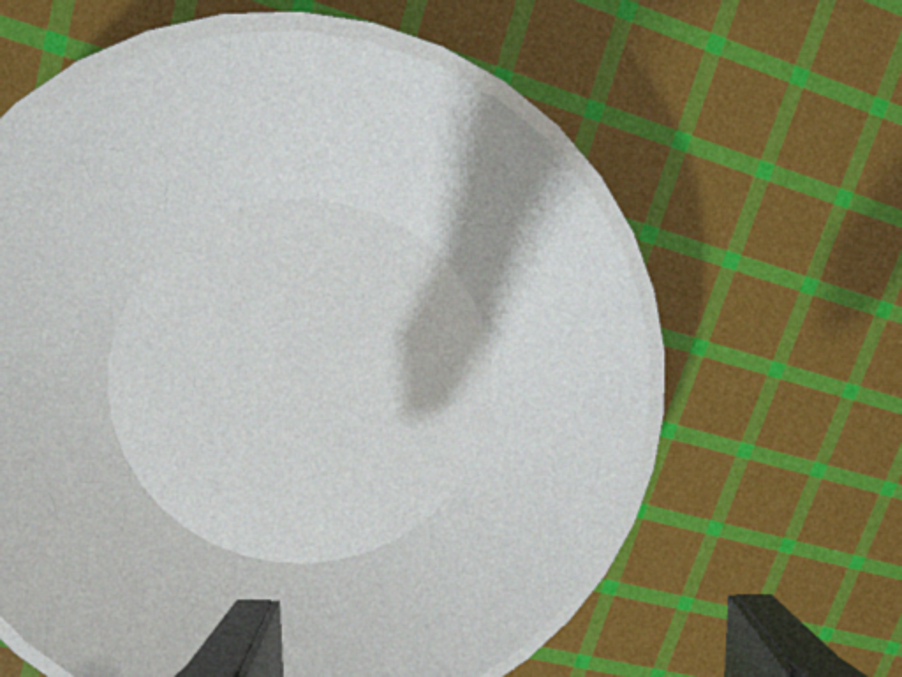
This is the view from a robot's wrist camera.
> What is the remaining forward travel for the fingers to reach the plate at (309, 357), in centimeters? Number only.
3.9
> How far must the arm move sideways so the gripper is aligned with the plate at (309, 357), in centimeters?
3.8 to the left
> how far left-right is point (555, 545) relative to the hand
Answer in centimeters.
1.4 to the right
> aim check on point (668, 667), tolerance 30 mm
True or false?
False.
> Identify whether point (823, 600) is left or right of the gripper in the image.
right
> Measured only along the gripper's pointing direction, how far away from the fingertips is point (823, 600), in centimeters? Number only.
6.6
